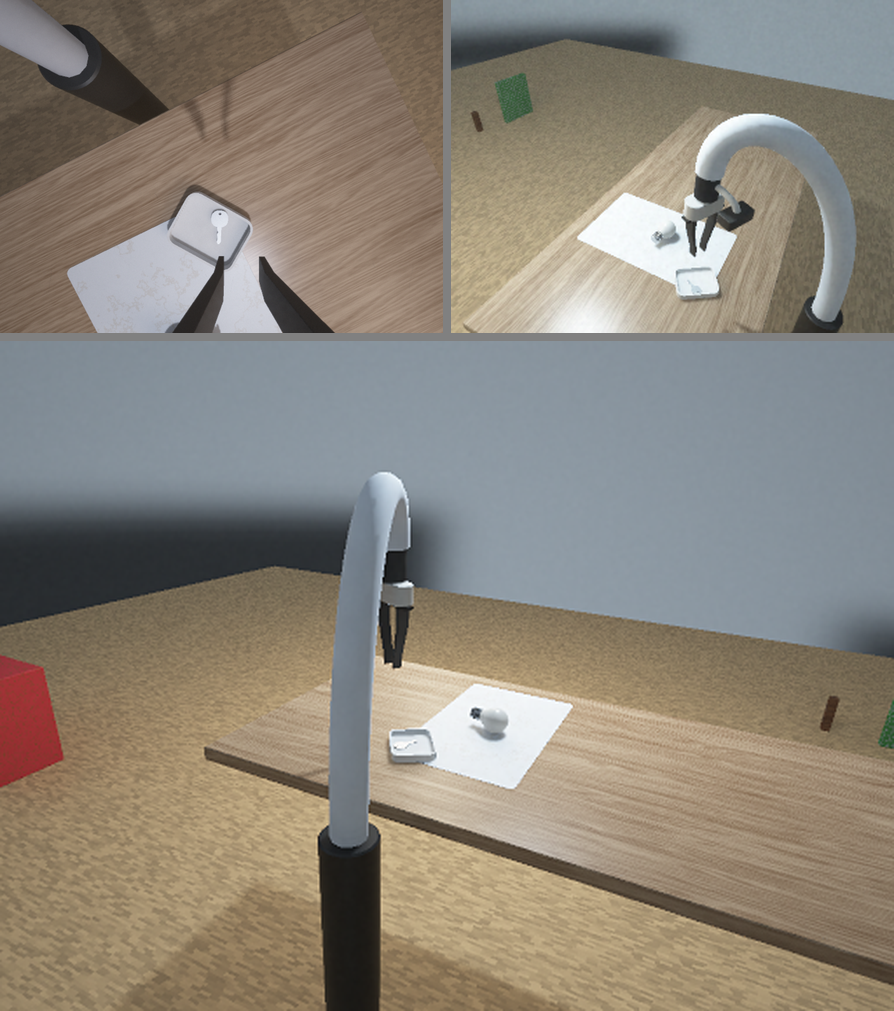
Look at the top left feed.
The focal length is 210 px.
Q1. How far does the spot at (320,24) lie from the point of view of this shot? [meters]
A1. 1.15 m

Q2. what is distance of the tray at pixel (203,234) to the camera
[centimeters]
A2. 31 cm

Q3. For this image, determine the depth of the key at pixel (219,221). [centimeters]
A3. 31 cm

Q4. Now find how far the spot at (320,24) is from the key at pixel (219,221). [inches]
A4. 53 in

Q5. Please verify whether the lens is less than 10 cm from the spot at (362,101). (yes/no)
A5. no

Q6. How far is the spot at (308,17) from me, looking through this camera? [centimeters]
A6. 115 cm

